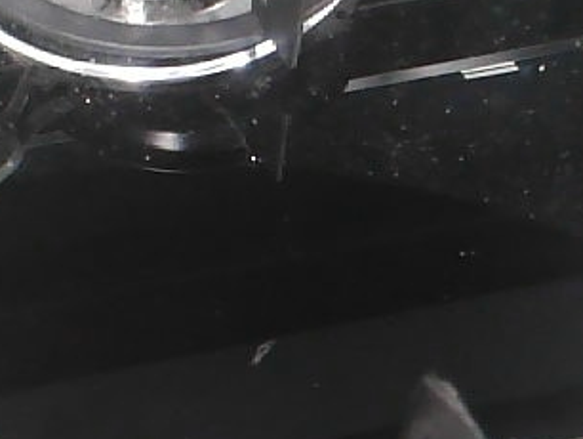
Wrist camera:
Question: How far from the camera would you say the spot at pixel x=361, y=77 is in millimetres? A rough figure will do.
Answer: 347

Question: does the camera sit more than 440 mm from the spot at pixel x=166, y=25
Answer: No.

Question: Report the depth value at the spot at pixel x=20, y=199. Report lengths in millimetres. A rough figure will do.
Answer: 307

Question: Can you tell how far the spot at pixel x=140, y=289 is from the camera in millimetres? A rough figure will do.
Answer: 295

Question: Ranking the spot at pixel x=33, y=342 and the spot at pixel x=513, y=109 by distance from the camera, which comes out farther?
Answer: spot at pixel x=513, y=109

